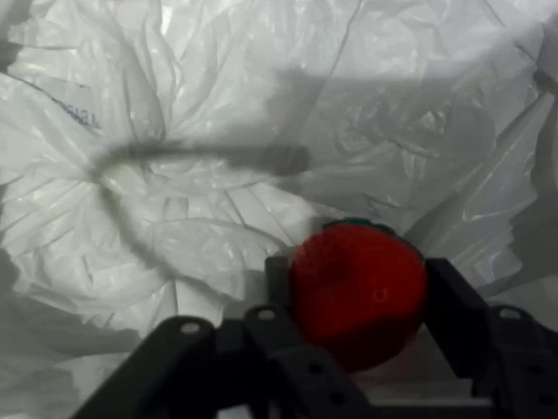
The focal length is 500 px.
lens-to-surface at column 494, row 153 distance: 18 cm.
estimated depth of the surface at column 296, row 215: 19 cm.
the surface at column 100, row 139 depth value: 17 cm.
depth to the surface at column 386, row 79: 17 cm.
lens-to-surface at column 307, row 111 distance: 18 cm.
